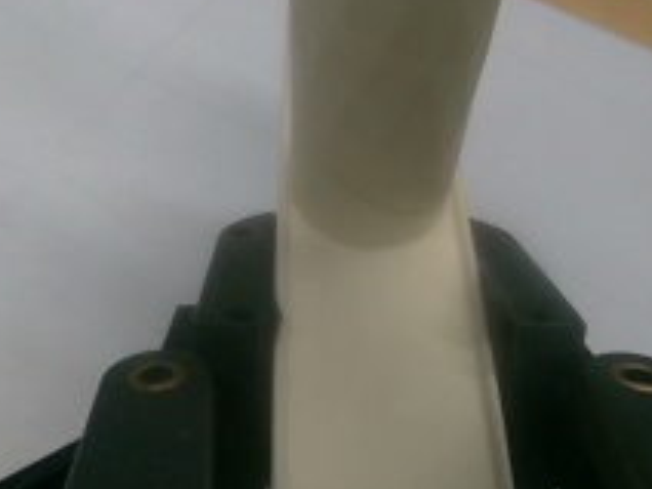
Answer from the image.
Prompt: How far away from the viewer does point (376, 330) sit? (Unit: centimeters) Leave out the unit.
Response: 8.6

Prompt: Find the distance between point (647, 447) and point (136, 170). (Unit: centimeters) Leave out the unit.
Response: 16.7

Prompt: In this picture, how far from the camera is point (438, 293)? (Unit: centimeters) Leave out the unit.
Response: 9.0

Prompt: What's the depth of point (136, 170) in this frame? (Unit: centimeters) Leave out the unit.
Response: 19.8

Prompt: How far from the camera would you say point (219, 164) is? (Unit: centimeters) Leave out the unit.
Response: 20.8

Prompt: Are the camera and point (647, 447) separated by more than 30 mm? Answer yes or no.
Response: yes

